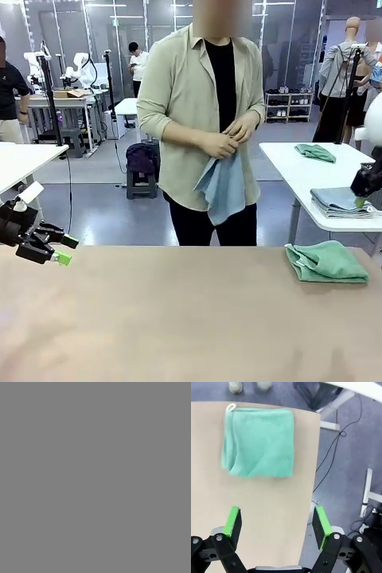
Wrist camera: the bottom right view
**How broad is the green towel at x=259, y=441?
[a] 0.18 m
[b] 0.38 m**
[a] 0.18 m

